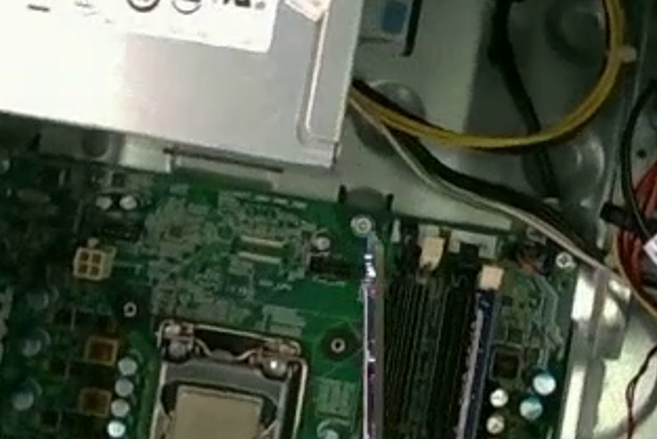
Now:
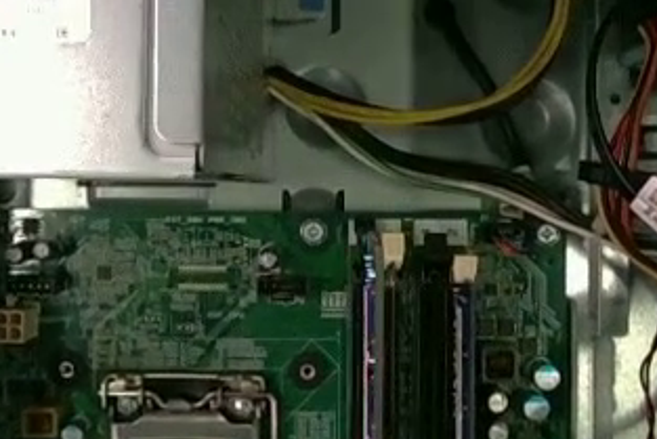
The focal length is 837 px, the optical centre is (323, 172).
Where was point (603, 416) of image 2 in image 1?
[586, 427]
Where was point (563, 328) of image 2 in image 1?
[564, 345]
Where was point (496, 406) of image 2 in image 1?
[497, 400]
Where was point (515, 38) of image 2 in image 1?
[562, 86]
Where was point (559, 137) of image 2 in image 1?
[587, 178]
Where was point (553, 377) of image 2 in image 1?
[549, 384]
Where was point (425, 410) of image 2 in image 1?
[434, 394]
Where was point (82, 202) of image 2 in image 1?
[165, 167]
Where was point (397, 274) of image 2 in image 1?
[431, 273]
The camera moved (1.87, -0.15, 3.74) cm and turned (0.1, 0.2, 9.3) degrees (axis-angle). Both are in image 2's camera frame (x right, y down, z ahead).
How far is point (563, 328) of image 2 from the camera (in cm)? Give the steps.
Same point in image 1: (564, 345)
Lens distortion: small
With the camera's turn undone = (564, 345) rotated by (-0.1, -0.2, -9.3) degrees = (586, 305)
Parallax in x = 586 - 563 = 23 px
Pixels from centre = 586 - 323 = 263 px
Depth = (focal length * move right - pixels from centre * move ahead) / parallax = (837 * 1.87 - 263 * 3.74) / 23 = (1565.19 - 983.62) / 23 = 581.57 / 23 = 25.3 cm
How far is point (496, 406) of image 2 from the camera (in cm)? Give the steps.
Same point in image 1: (497, 400)
Lens distortion: small
With the camera's turn undone = (497, 400) rotated by (-0.1, -0.2, -9.3) degrees = (529, 371)
Parallax in y = 371 - 406 = -35 px
Pixels from centre = 371 - 172 = 199 px
Depth = (focal length * move down - pixels from centre * move ahead) / parallax = (837 * (-0.15) - 199 * 3.74) / (-35) = (-125.55 - 744.26) / (-35) = -869.81 / (-35) = 24.9 cm
